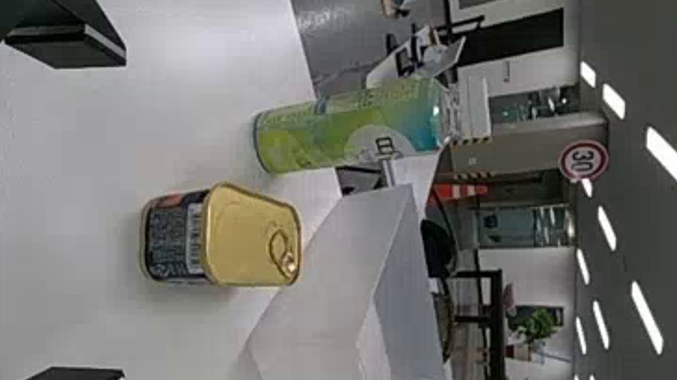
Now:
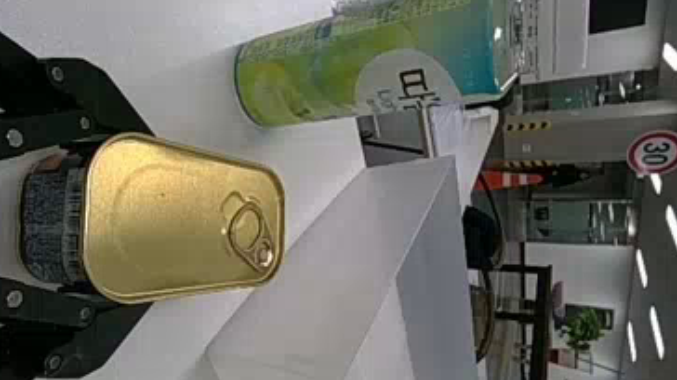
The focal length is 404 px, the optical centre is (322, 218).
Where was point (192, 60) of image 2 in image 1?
[228, 132]
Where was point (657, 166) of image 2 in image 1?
[585, 172]
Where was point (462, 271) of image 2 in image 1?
[423, 273]
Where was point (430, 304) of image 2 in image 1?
[400, 304]
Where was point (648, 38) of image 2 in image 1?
[567, 56]
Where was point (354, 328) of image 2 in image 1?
[356, 312]
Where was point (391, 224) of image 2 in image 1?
[370, 239]
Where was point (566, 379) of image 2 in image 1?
[526, 377]
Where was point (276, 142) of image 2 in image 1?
[282, 184]
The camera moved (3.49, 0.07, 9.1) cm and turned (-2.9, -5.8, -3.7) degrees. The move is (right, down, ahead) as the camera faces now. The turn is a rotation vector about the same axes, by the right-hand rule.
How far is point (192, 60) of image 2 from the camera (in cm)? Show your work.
Match in image 1: (228, 132)
Lens distortion: small
Without the rotation = (228, 132) rotated by (2.9, 5.8, 3.7) degrees = (276, 108)
Parallax in x = 276 - 192 = 84 px
Pixels from centre = 276 - 322 = -46 px
Depth = (focal length * move right - pixels from centre * move ahead) / parallax = (404 * 3.49 - (-46) * 9.1) / 84 = (1409.96 - (-418.6)) / 84 = 1828.56 / 84 = 21.8 cm
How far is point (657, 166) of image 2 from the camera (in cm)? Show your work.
Match in image 1: (585, 172)
Lens distortion: small
Without the rotation = (585, 172) rotated by (2.9, 5.8, 3.7) degrees = (653, 167)
Parallax in x = 653 - 657 = -4 px, too small to triangulate
Depth: about 383.0 cm
